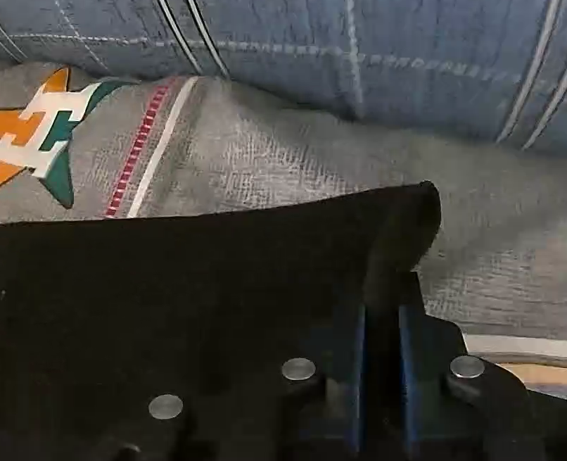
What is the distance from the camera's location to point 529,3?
0.394 feet

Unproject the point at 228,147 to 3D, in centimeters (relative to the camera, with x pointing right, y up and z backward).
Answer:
(-2.3, 3.3, -17.4)

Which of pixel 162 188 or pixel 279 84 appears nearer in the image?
pixel 162 188

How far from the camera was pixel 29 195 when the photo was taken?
176 millimetres

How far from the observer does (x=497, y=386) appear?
0.071 meters

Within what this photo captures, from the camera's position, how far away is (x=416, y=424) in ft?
0.223

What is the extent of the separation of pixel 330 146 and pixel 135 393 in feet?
0.388

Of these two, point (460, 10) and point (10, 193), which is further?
point (10, 193)

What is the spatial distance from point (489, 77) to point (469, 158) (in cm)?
3.7

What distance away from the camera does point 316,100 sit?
19.3cm

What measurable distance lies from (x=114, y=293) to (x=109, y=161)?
0.062 m

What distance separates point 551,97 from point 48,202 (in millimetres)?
221

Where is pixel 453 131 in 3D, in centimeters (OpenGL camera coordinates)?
(7.7, 4.4, -18.3)

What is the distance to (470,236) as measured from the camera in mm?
145

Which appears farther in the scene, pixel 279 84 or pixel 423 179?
pixel 279 84

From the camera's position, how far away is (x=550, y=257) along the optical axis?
0.139 metres

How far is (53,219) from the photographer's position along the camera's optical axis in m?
0.168

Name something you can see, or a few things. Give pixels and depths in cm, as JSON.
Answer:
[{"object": "pants", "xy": [86, 306], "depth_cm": 14.3}, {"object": "grey bedsheet", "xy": [543, 250], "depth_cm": 14.1}]
